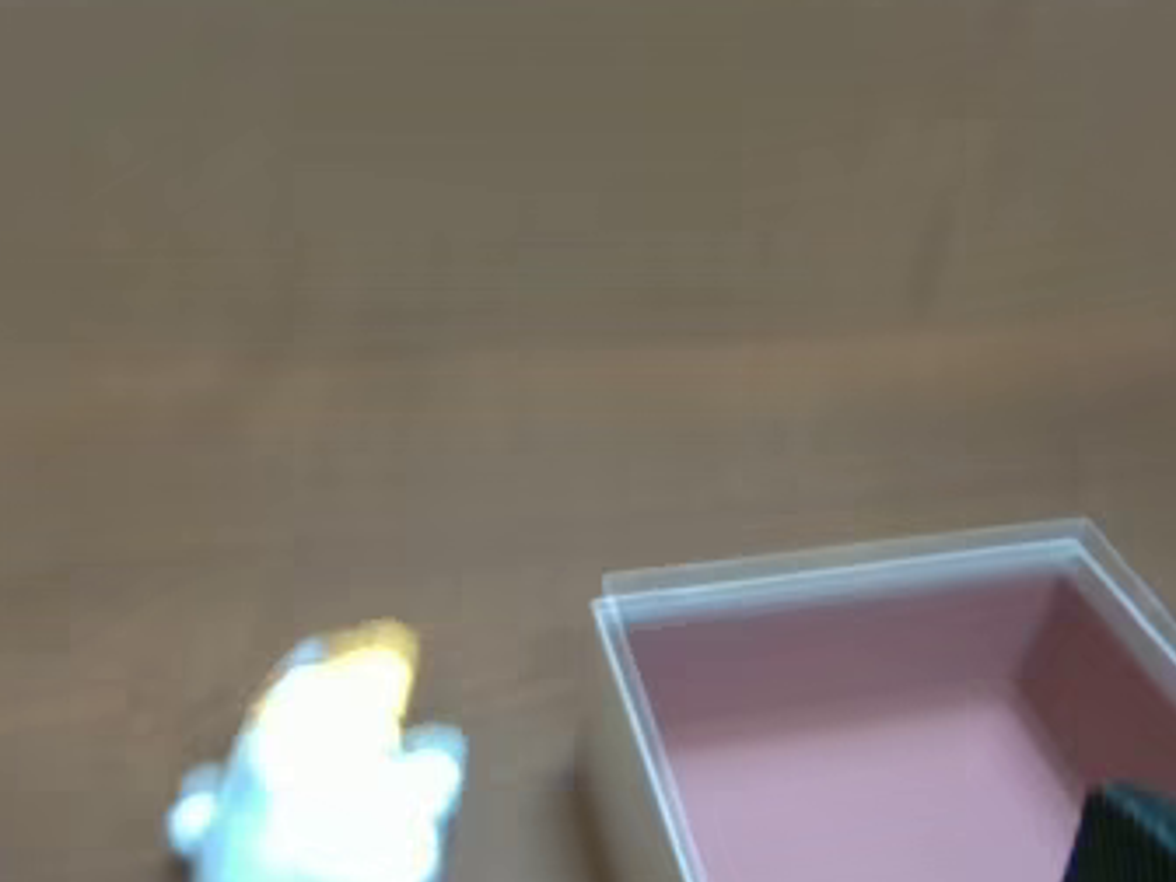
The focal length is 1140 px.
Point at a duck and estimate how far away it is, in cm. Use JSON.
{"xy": [313, 820], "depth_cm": 35.3}
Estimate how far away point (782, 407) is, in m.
0.65
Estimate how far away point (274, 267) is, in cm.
64.1
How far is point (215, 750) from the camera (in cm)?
44.2
